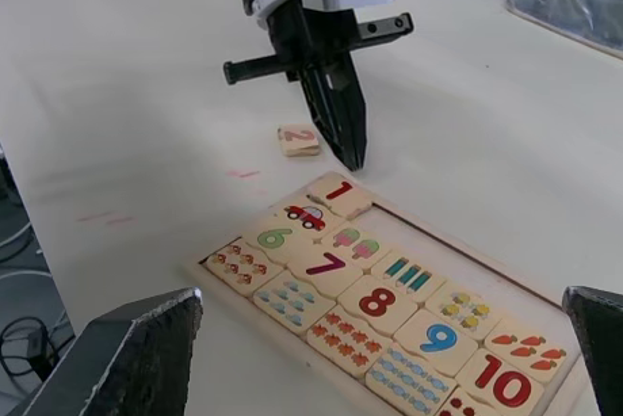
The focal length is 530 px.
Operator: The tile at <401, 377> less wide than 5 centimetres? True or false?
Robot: True
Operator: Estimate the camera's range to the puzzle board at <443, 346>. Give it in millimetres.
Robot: Around 257 millimetres
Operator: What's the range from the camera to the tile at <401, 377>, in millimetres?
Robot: Around 243 millimetres
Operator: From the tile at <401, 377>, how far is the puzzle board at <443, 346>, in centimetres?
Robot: Around 2.9 centimetres
